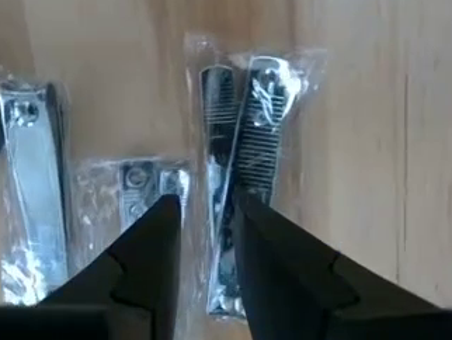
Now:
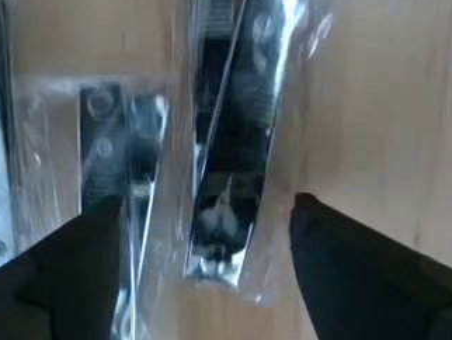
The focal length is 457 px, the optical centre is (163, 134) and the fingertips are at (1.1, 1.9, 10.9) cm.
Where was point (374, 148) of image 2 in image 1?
[354, 205]
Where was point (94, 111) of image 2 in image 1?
[132, 182]
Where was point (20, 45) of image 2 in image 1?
[73, 136]
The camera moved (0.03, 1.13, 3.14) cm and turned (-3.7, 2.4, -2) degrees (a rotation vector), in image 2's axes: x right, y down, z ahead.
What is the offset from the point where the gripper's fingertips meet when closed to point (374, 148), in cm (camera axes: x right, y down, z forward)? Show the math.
Match in image 1: (354, 205)
Lens distortion: small
Corrected for the turn = (354, 205) rotated by (3.7, -2.4, 2) degrees = (328, 180)
Shift in x = 328 - 374 = -46 px
Pixels from centre = 328 - 163 = 165 px
Depth = (focal length · move right - pixels from centre · move ahead) / shift = (457 · 0.03 - 165 · 3.14) / (-46) = (13.71 - 518.1) / (-46) = -504.39 / (-46) = 11.0 cm
Right of the camera = (x - centre x) · depth / focal length = (374 - 163) · 11.0 / 457 = 5.1 cm
Down from the camera = (y - centre y) · depth / focal length = (148 - 134) · 11.0 / 457 = 0.3 cm
From the fingertips = (right, down, depth) - fingertips = (5.1, 0.3, 11.0) - (1.1, 1.9, 10.9) = (4.0, -1.6, 0.1) cm
Between the fingers? maybe
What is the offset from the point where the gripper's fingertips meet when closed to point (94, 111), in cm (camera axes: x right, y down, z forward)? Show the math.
Match in image 1: (132, 182)
Lens distortion: small
Corrected for the turn = (132, 182) rotated by (3.7, -2.4, 2) degrees = (112, 151)
Shift in y = 151 - 111 = 40 px
Pixels from centre = 151 - 134 = 17 px
Depth = (focal length · move down - pixels from centre · move ahead) / shift = (457 · 1.13 - 17 · 3.14) / 40 = (516.41 - 53.38) / 40 = 463.03 / 40 = 11.6 cm
Right of the camera = (x - centre x) · depth / focal length = (94 - 163) · 11.6 / 457 = -1.8 cm
Down from the camera = (y - centre y) · depth / focal length = (111 - 134) · 11.6 / 457 = -0.6 cm
From the fingertips = (right, down, depth) - fingertips = (-1.8, -0.6, 11.6) - (1.1, 1.9, 10.9) = (-2.9, -2.5, 0.7) cm
Between the fingers? no
